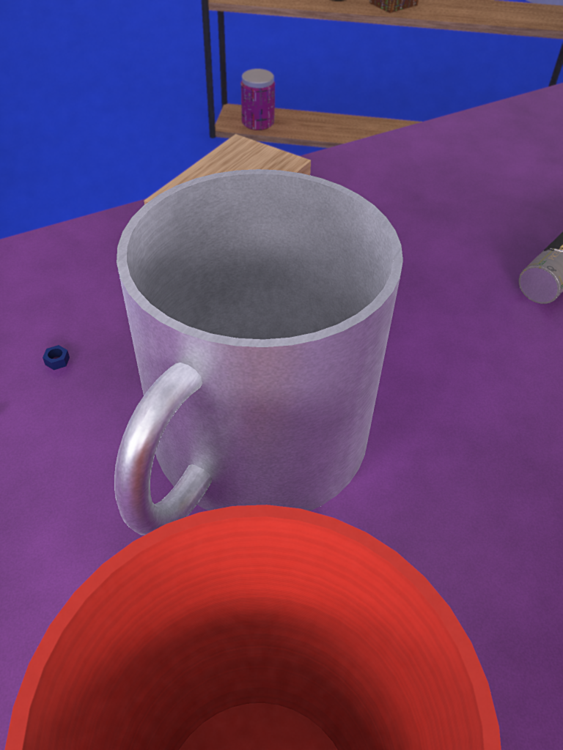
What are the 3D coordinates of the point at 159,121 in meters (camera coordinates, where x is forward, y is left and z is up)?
(1.845, 0.335, 0.696)

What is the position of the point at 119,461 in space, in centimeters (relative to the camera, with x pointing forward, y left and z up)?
(18.3, 4.4, -2.4)

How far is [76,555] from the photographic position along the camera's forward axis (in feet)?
0.786

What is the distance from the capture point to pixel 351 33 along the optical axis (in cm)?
227.8

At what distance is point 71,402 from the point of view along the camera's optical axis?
286 millimetres

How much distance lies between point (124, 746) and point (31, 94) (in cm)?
210.3

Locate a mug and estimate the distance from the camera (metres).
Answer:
[248, 390], 0.195 metres

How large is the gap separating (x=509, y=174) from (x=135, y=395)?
27.4 centimetres

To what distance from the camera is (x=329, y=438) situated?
8.78 inches

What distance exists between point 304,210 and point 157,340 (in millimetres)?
84

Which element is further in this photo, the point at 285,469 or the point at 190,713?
the point at 285,469

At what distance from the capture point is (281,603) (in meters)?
0.168

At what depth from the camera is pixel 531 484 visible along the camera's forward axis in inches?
10.38

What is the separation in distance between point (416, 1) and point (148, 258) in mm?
1598

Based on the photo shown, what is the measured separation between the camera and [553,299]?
0.327 meters

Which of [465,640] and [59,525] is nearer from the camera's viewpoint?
[465,640]

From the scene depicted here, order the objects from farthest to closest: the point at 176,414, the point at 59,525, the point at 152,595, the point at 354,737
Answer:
the point at 59,525 > the point at 176,414 > the point at 354,737 > the point at 152,595

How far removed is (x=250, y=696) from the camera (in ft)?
0.660
